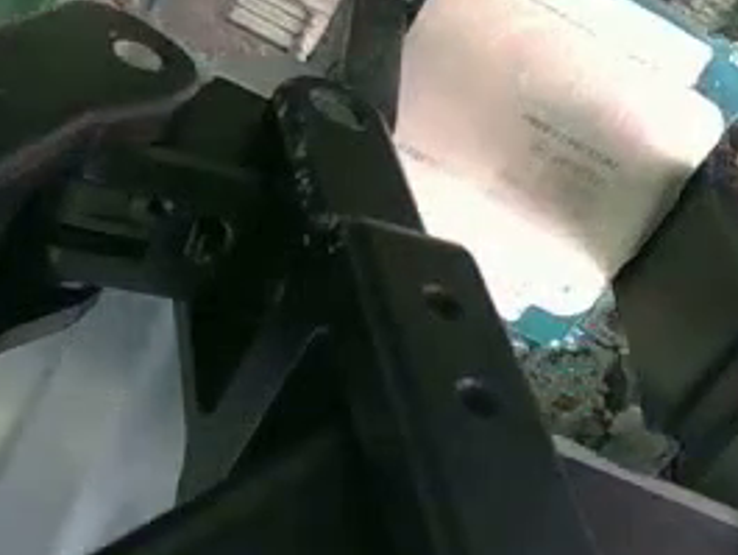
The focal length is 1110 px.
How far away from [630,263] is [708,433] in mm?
35

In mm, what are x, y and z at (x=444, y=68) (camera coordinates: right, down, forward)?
(10, -26, 137)

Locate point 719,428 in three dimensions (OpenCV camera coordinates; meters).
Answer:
(0.039, 0.017, 0.120)

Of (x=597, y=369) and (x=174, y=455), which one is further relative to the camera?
(x=597, y=369)

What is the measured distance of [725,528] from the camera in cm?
9.0

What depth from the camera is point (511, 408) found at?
8.0 cm

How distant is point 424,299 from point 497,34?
59mm

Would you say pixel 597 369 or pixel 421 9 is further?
pixel 597 369

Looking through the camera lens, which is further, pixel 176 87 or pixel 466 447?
pixel 176 87

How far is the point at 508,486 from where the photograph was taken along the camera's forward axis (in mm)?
73

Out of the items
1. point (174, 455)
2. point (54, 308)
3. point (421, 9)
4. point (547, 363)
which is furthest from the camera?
point (547, 363)

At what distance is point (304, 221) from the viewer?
0.314ft

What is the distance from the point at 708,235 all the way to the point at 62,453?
197mm

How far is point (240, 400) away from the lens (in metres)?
0.101

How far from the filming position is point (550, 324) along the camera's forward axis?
157 millimetres

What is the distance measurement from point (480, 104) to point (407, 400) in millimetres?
71

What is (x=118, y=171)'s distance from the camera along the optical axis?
10.2 cm

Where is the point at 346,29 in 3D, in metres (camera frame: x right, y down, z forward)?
(-0.003, -0.030, 0.134)

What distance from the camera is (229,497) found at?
0.074 m

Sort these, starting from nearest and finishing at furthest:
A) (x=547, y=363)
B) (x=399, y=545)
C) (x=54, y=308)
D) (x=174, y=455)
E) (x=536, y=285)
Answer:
(x=399, y=545) → (x=54, y=308) → (x=536, y=285) → (x=174, y=455) → (x=547, y=363)

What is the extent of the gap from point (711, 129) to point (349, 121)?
0.053 metres

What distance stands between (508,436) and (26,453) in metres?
0.225

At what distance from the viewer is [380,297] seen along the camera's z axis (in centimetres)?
8.4
